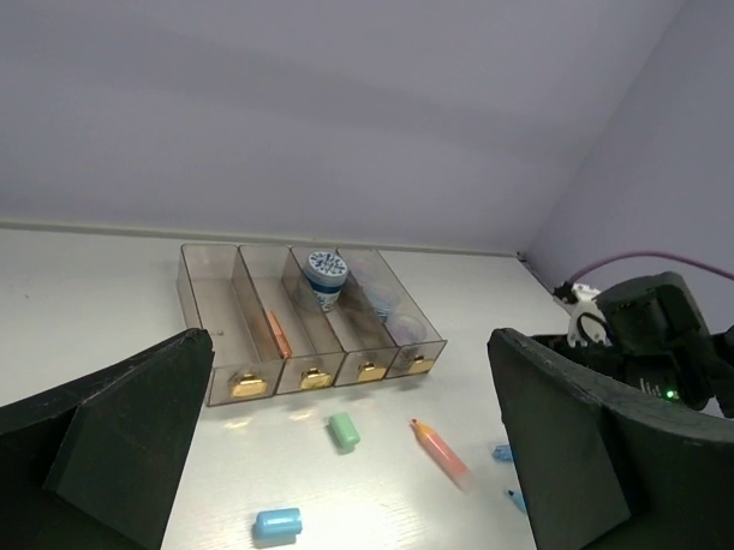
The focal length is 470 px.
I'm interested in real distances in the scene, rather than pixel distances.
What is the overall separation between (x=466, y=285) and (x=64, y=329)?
66.2 cm

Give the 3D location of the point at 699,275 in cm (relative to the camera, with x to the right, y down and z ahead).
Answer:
(57.4, 0.1, 80.3)

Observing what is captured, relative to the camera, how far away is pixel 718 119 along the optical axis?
787 mm

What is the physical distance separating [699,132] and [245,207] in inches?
31.26

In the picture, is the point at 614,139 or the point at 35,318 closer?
the point at 35,318

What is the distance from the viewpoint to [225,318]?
2.068 feet

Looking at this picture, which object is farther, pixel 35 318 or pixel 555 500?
pixel 35 318

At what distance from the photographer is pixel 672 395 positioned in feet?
1.307

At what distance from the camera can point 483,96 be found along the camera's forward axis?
82.7 centimetres

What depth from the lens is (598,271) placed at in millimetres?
975

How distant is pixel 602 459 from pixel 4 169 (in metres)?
0.785

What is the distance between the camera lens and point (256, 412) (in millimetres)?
531

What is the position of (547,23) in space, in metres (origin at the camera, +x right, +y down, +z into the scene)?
(0.298, -0.417, 0.781)

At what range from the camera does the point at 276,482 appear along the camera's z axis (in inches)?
18.61

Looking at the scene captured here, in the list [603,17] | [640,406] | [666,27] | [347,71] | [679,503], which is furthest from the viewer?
[666,27]

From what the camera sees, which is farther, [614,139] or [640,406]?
[614,139]

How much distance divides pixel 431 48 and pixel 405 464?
60.9 centimetres

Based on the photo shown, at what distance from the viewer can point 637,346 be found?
41.8 centimetres

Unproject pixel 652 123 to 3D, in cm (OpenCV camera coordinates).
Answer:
(54.0, -28.7, 88.5)

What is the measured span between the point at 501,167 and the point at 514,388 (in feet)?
2.909

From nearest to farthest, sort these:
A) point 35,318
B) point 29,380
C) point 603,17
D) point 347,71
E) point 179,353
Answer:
point 179,353 < point 29,380 < point 35,318 < point 347,71 < point 603,17

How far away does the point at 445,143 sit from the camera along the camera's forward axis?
2.827 ft

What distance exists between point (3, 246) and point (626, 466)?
74.0 centimetres
